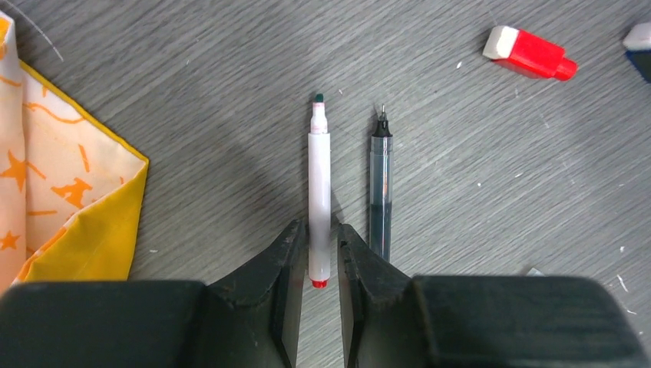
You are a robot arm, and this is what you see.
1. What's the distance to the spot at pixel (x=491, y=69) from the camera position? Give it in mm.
145 mm
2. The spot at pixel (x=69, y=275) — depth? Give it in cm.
10.3 cm
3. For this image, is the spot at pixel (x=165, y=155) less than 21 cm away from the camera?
yes
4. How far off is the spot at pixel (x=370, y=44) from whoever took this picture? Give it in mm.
133 mm
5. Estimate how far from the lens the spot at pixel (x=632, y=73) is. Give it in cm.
15.8 cm
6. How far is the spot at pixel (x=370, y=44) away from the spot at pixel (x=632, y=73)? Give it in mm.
132 mm
